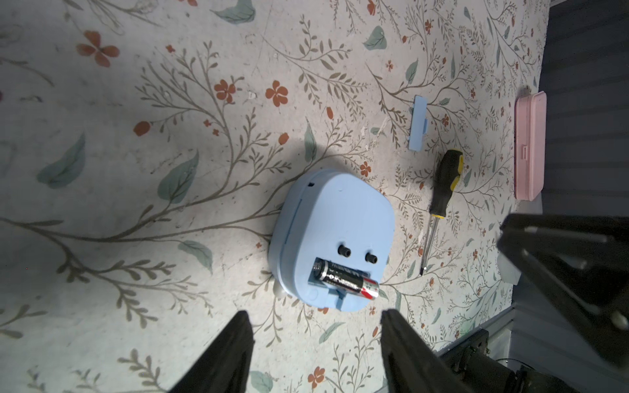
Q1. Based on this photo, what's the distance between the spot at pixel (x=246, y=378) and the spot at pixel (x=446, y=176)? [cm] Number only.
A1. 27.3

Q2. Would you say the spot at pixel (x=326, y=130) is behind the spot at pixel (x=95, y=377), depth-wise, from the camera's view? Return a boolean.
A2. true

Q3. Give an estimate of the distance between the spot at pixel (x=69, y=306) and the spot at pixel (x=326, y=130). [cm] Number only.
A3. 17.8

